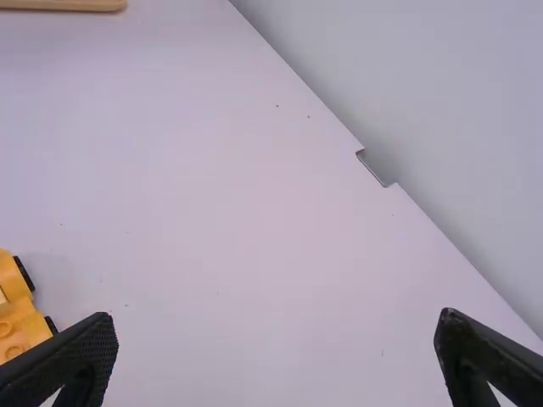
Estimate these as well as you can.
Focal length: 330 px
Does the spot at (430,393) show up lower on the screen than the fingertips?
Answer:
yes
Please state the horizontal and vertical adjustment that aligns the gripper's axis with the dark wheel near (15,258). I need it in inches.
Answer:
6.6 to the left; 2.0 down
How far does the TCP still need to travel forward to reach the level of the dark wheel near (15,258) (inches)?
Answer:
4.2
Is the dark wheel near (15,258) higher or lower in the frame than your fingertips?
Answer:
higher
